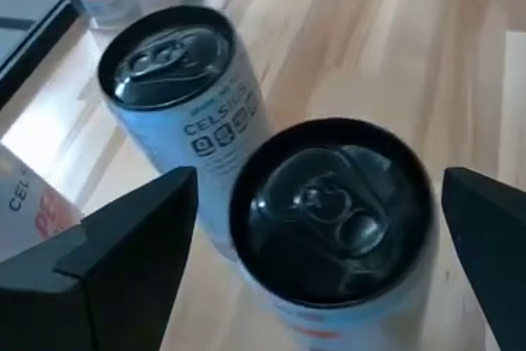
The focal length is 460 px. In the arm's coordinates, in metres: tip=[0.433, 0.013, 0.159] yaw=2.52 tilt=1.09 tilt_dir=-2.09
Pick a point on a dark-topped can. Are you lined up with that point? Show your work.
Dark-topped can: pixel (333, 203)
Spot straight below the gripper: (332, 210)
Gap right in the picture ≈ 0.001 m
Gap up in the picture ≈ 0.002 m
Picture right, in the arm's axes = (cos(yaw), sin(yaw)) = (cos(2.52), sin(2.52)) = (-0.813, 0.582)
Picture up, in the arm's axes = (-sin(yaw), cos(yaw)) = (-0.582, -0.813)
Move = gap right × picture right + gap up × picture up = 0.001 × (-0.813, 0.582) + 0.002 × (-0.582, -0.813) = (-0.002, -0.001) m
Target = tip + move = (0.433, 0.013) + (-0.002, -0.001) = (0.431, 0.012) m
Length of the move = √((-0.002)² + (-0.001)²) = 0.002 m
Lined up (within 0.02 m)? 0.002 < 0.02, so yes
